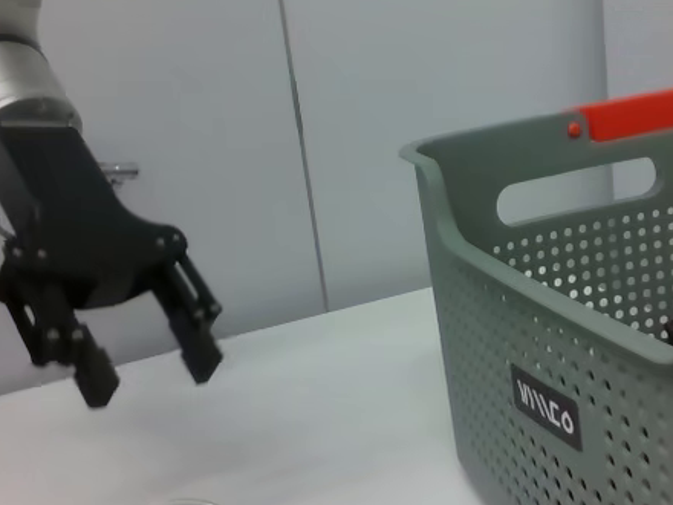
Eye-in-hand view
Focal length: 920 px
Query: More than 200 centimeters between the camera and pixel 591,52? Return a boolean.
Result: false
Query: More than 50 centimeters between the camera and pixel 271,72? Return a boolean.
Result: true
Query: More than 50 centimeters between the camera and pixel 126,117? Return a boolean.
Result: true
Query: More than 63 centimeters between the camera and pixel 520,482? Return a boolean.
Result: false
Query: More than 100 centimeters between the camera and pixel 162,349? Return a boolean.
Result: false
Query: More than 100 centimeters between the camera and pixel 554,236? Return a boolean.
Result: false
